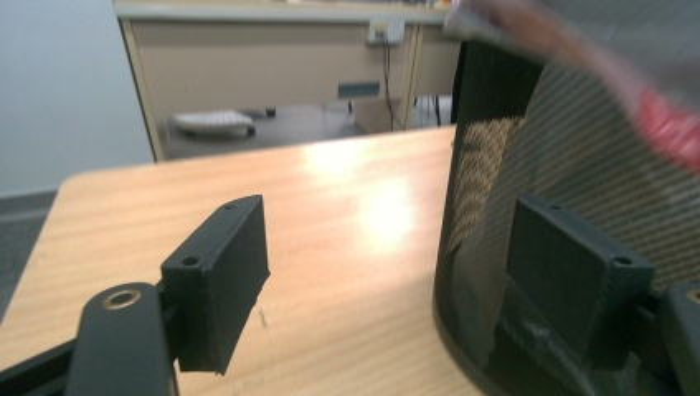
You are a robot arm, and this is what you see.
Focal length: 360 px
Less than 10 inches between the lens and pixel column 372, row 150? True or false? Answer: False
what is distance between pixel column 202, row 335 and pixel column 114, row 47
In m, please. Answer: Roughly 1.467 metres.
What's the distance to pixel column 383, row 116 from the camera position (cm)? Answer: About 204.6 centimetres from the camera.
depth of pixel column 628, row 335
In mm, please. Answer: 71 millimetres or so.
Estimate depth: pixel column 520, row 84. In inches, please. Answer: About 6.3 inches.
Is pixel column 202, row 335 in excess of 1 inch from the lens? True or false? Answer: True
